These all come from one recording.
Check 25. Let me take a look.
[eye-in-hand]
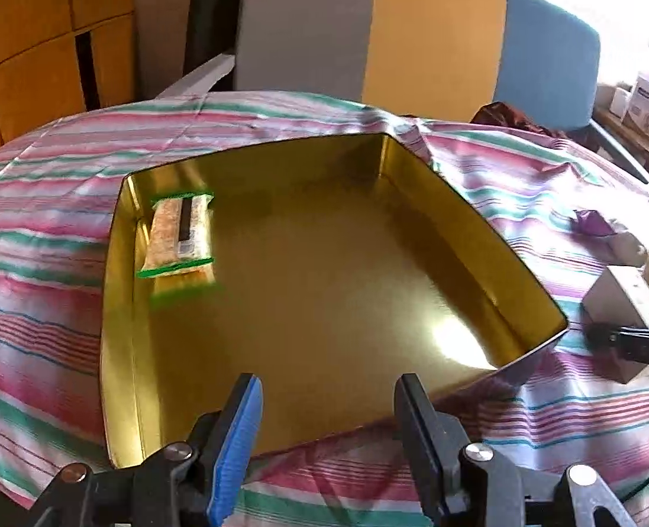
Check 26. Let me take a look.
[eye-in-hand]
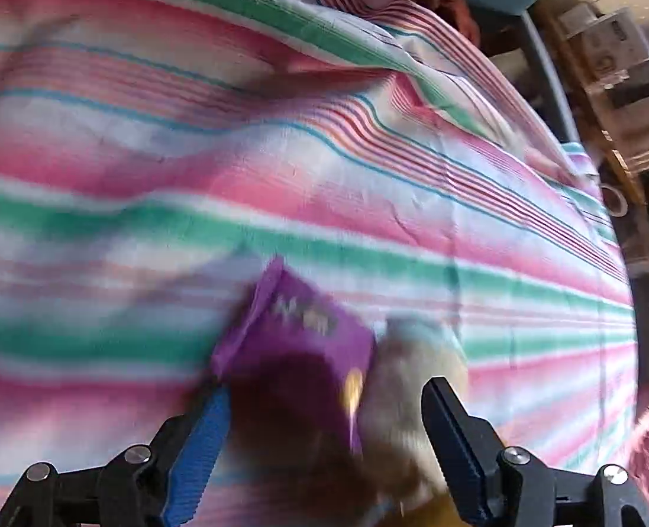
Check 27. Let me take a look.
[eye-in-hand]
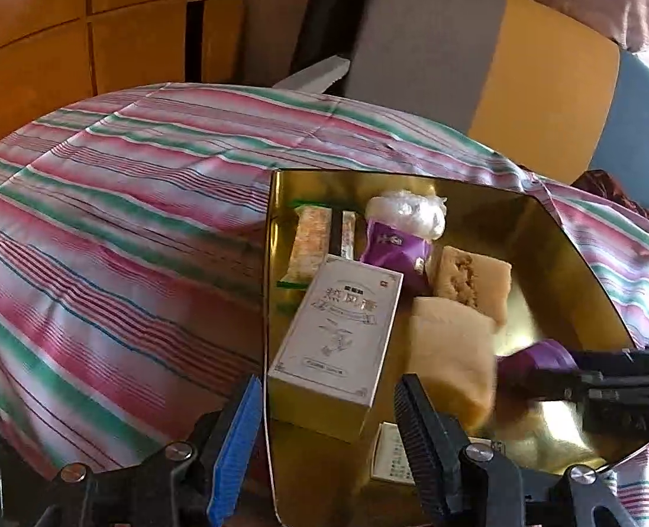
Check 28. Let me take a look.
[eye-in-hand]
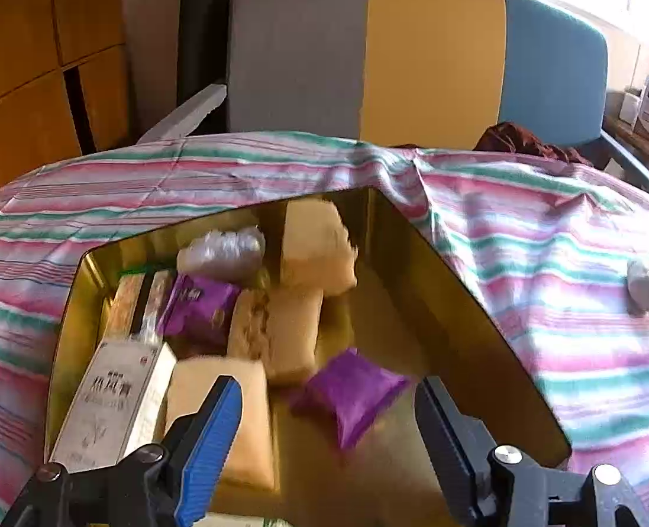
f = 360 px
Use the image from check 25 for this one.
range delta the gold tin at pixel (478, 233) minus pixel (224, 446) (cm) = 19
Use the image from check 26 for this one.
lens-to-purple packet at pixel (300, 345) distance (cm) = 12
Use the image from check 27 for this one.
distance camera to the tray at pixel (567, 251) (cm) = 29
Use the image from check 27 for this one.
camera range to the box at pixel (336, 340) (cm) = 18
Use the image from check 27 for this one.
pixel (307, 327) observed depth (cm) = 18
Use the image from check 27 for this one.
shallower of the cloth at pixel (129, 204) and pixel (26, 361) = pixel (26, 361)
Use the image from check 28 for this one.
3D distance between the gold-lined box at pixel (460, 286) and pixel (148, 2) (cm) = 138
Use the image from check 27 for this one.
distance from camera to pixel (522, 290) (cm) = 31
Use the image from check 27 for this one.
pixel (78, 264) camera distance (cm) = 26
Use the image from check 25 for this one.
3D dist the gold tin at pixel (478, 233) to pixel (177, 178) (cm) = 27
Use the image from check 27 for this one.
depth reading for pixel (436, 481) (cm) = 7
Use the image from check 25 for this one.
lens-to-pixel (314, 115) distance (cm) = 51
